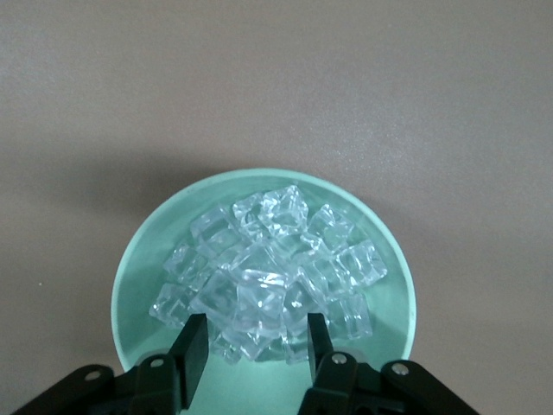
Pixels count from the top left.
Estimate the width of the ice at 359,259: is it below 3 cm? yep
To reach the mint-green bowl at 268,386, which way would the ice need to slide across the image, right or left? left
In the image, going from the ice to the mint-green bowl at 268,386, is the direction up or down? down
